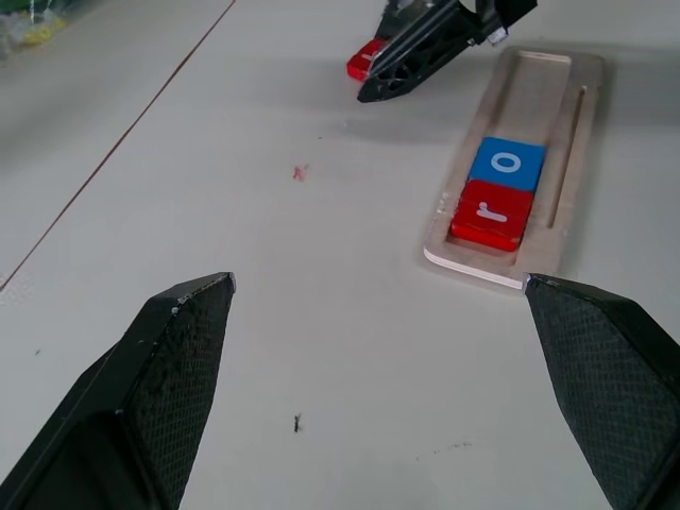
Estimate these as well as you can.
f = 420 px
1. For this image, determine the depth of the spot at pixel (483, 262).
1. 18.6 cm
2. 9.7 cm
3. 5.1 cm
1. 18.6 cm
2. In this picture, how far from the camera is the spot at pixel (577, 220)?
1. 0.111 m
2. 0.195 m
2. 0.195 m
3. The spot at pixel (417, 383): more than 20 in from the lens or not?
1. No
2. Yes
1. No
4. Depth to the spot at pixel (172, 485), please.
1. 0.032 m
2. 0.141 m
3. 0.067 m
3. 0.067 m
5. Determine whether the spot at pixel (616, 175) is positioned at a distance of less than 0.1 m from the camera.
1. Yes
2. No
2. No
